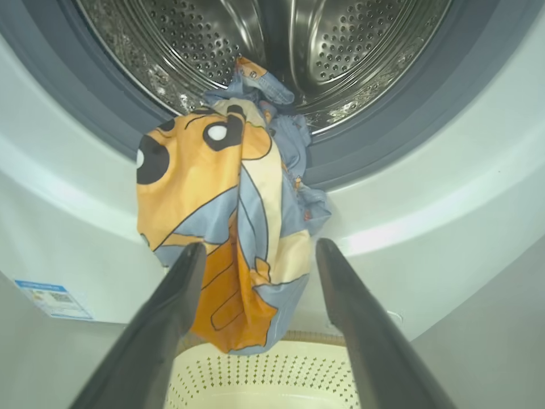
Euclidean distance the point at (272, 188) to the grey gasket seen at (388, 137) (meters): 0.094
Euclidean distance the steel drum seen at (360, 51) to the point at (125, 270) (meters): 0.497
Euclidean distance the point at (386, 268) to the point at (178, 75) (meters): 0.469
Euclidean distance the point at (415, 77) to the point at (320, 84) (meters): 0.341
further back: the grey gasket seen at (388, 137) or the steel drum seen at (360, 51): steel drum
